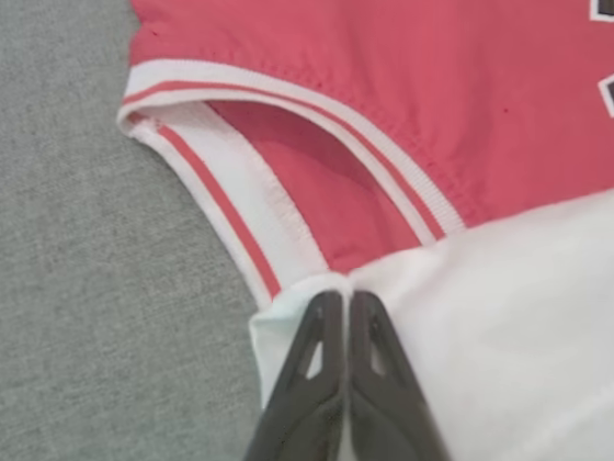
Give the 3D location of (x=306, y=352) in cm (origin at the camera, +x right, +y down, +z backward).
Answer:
(0.0, 2.0, -8.7)

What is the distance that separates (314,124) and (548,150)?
0.07 meters

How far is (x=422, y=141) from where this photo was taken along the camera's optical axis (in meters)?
0.16

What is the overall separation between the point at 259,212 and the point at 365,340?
71 millimetres

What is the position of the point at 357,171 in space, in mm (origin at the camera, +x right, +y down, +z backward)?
(15, -17, -154)

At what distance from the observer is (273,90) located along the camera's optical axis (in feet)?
0.51

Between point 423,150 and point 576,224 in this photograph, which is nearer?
point 576,224

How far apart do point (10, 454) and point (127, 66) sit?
0.12m

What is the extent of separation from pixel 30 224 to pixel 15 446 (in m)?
0.06

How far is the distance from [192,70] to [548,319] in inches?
4.59

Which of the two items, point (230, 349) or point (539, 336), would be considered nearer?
point (539, 336)

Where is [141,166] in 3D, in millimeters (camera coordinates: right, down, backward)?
(-48, -19, -162)

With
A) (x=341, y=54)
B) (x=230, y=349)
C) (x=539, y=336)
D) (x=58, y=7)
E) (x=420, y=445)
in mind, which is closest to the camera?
(x=420, y=445)

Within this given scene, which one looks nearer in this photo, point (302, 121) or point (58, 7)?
point (302, 121)

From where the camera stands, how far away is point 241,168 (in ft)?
0.51

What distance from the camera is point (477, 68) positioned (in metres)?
0.17

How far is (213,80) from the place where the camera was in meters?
0.16

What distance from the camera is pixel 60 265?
0.15 m

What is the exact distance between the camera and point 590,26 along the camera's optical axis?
0.559 feet

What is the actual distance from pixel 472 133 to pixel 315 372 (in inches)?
4.07

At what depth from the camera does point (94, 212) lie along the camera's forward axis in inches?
6.20

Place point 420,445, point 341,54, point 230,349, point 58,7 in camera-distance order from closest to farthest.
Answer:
point 420,445, point 230,349, point 341,54, point 58,7

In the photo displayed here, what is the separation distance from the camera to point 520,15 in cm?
17.4
